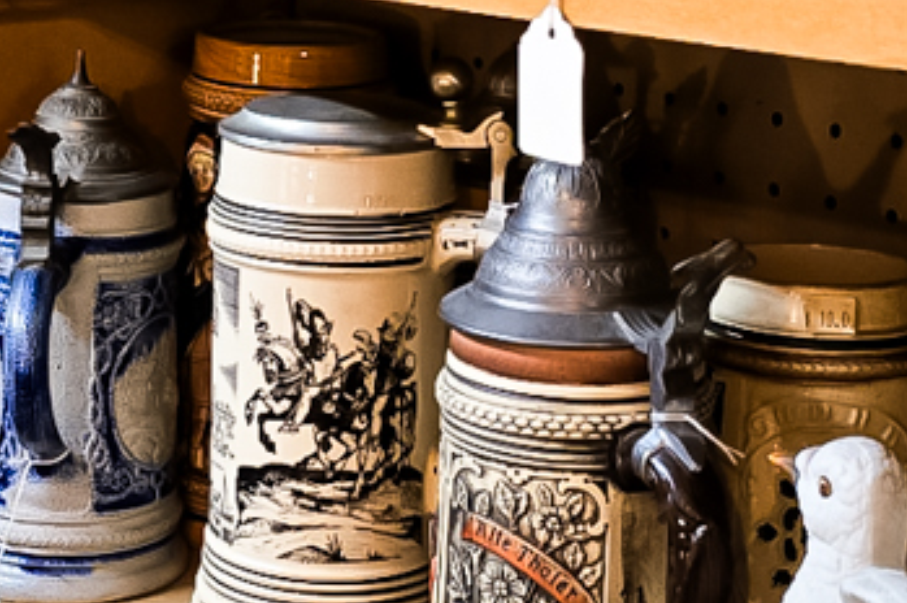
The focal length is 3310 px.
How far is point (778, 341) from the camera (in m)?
1.115
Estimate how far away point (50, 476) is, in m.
1.271
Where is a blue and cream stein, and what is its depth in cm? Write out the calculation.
Location: (71, 367)
Opposite edges: (66, 601), (81, 66)
Span in pixels = √((81 − 66)² + (601 − 66)²) = 535 px
Physical span ≈ 20.6 cm
Depth = focal length × physical span / span in pixels = 3310 × 20.6 / 535 = 127.5 cm
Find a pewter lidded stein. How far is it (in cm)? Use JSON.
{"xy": [575, 534], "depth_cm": 108.0}
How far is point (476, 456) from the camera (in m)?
1.094
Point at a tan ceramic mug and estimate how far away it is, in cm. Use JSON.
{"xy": [825, 391], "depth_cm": 111.3}
